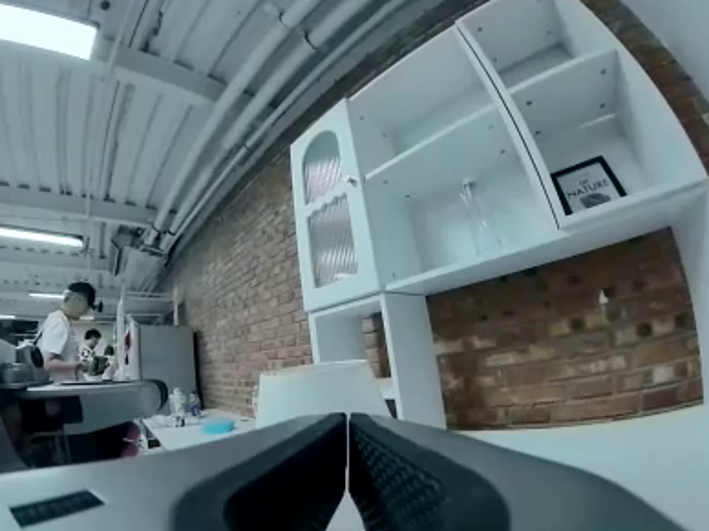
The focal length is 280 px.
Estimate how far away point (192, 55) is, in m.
1.281
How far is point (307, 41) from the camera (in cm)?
104.7
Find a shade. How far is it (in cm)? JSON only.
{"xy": [309, 391], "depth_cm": 28.8}
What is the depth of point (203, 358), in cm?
228.9
